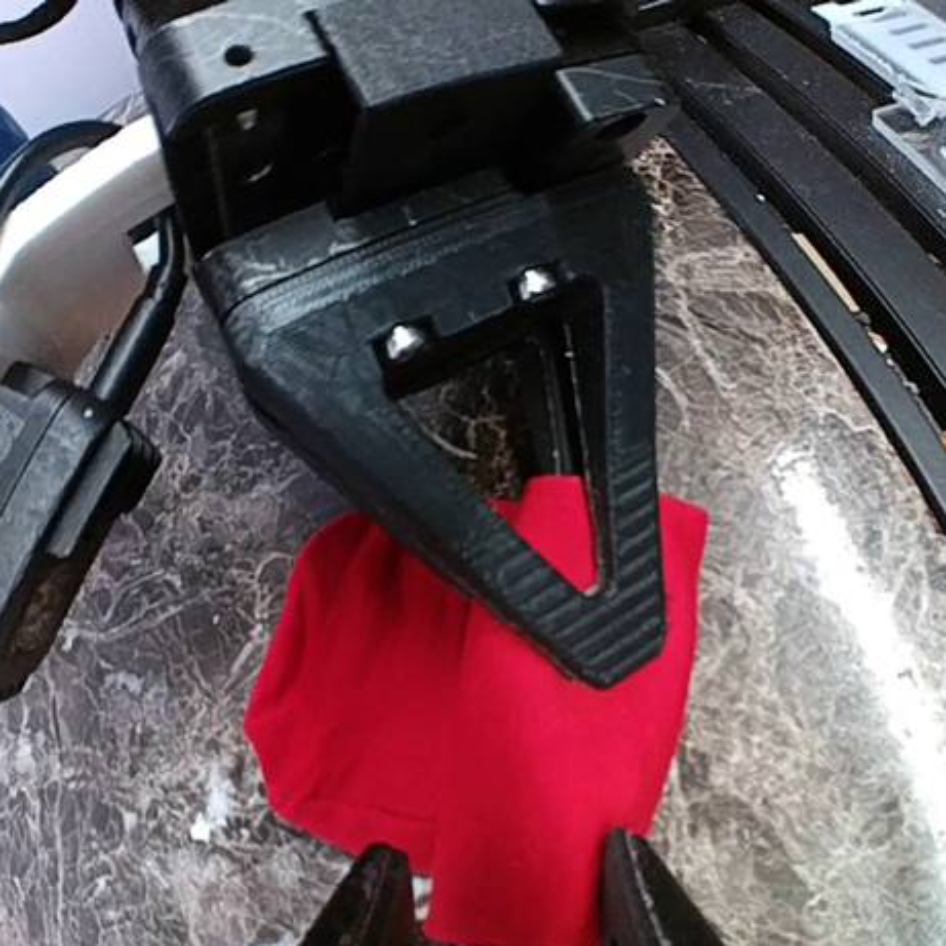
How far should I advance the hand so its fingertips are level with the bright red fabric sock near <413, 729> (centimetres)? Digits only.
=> 4.1
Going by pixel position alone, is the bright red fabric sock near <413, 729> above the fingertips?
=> yes
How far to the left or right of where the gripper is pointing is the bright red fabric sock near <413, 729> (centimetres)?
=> left by 1.7
